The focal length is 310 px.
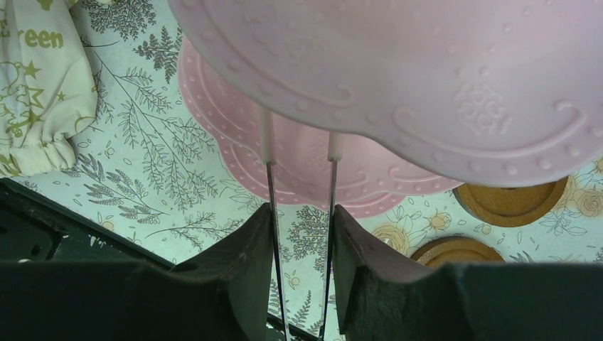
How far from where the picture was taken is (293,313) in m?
0.285

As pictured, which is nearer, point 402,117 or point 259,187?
point 402,117

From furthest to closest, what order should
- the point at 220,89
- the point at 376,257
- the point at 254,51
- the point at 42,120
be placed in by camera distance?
the point at 42,120 → the point at 220,89 → the point at 376,257 → the point at 254,51

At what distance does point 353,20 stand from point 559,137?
51 millimetres

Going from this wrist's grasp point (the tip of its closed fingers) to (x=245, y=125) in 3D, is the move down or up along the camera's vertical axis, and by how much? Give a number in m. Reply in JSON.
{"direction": "up", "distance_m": 0.045}

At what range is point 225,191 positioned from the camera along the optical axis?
274mm

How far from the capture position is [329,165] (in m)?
0.172

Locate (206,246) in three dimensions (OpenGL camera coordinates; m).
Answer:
(-0.088, -0.066, -0.276)

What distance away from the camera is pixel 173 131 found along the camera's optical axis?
0.876 ft

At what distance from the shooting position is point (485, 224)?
29.1cm

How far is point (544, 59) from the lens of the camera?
71 mm

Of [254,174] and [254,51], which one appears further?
[254,174]

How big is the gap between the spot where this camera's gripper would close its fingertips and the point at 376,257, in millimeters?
69

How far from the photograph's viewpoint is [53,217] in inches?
10.47

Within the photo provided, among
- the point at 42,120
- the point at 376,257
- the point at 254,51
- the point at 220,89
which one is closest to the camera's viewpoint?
the point at 254,51

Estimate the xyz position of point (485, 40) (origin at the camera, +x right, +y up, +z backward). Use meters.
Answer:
(0.042, 0.031, -0.071)

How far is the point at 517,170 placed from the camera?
61 millimetres

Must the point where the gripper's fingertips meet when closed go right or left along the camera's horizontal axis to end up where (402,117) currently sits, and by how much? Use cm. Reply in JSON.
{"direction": "right", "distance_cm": 2.2}

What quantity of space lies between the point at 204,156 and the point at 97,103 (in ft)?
0.332

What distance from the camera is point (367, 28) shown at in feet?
0.227

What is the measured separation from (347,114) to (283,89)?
0.014 meters

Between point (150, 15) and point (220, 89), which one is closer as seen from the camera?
point (220, 89)

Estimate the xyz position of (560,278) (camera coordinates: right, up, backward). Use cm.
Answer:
(2.8, -1.1, -3.3)

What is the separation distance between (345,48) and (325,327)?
0.280 meters

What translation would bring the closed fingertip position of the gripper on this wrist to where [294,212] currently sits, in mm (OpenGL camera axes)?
(-8, -16, -129)

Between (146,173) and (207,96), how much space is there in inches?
5.77
